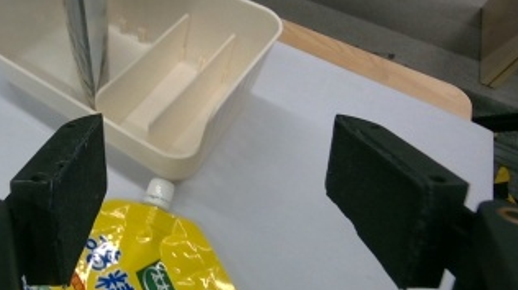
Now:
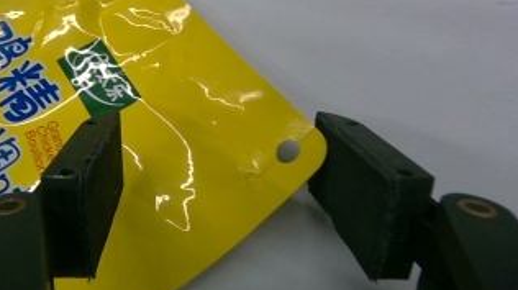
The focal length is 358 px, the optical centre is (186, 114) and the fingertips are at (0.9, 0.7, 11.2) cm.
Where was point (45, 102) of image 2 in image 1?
out of view
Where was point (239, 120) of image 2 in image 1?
out of view
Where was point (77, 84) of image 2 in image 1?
[145, 289]
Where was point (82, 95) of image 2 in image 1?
out of view
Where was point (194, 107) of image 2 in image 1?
out of view
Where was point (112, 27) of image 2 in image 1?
[167, 253]
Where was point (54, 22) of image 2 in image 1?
[136, 244]
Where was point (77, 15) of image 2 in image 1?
[148, 242]
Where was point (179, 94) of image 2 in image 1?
out of view
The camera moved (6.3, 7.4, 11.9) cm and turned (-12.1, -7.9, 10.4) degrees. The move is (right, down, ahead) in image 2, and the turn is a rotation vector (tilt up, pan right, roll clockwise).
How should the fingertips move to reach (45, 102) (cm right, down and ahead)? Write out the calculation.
Same point in image 1: out of view, so can't triangulate
Depth ≈ 13.0 cm
Right of the camera = (x - centre x) * depth / focal length = (45 - 186) * 13.0 / 358 = -5.1 cm
Down from the camera = (y - centre y) * depth / focal length = (102 - 114) * 13.0 / 358 = -0.4 cm
Offset = (right, down, depth) - fingertips = (-5.1, -0.4, 13.0) - (0.9, 0.7, 11.2) = (-6.0, -1.1, 1.8) cm
Between the fingers? no
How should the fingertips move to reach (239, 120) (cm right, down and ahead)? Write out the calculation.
Same point in image 1: out of view, so can't triangulate
Depth ≈ 10.9 cm
Right of the camera = (x - centre x) * depth / focal length = (239 - 186) * 10.9 / 358 = 1.6 cm
Down from the camera = (y - centre y) * depth / focal length = (120 - 114) * 10.9 / 358 = 0.2 cm
Offset = (right, down, depth) - fingertips = (1.6, 0.2, 10.9) - (0.9, 0.7, 11.2) = (0.7, -0.5, -0.3) cm
Between the fingers? yes
